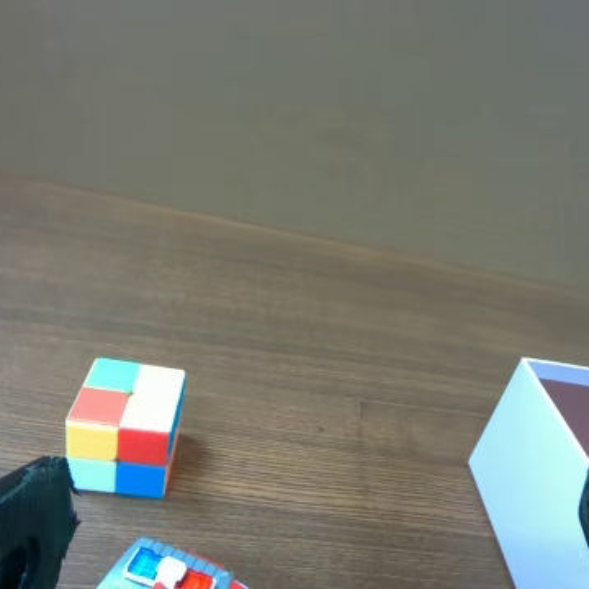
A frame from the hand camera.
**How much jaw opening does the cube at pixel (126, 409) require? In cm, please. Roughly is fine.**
5

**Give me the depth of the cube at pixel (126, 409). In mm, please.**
262

